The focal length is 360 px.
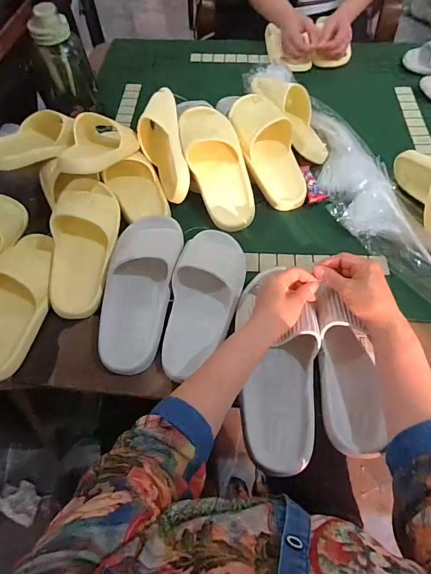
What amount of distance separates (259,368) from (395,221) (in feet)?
1.149

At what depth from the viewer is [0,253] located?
598 millimetres

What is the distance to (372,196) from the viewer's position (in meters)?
0.642

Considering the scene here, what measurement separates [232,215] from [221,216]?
2.1 cm

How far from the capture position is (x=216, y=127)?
695mm

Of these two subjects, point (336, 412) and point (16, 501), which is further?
point (16, 501)

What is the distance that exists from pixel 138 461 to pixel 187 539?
0.286 feet

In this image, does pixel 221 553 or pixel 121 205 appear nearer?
pixel 221 553

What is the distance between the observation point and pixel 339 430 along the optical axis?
0.454 meters

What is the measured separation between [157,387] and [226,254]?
0.228 meters

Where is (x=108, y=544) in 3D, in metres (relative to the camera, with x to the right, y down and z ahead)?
(-0.075, 0.182, 0.253)

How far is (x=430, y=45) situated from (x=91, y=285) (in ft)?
3.311

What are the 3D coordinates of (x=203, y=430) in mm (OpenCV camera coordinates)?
(-13, 157, 394)

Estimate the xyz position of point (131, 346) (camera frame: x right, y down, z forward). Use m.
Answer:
(-0.123, 0.087, 0.524)

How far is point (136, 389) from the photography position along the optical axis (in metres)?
0.519

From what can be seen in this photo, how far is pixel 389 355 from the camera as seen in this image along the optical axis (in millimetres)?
430

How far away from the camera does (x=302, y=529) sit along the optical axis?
307 mm

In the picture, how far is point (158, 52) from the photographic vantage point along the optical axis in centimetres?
101.9

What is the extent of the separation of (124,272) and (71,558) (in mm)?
389

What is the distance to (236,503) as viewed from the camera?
0.334 meters

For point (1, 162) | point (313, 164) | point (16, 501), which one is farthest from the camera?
point (16, 501)

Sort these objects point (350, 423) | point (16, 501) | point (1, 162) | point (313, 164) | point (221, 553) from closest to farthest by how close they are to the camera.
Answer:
1. point (221, 553)
2. point (350, 423)
3. point (1, 162)
4. point (313, 164)
5. point (16, 501)

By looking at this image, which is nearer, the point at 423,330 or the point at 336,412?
the point at 336,412
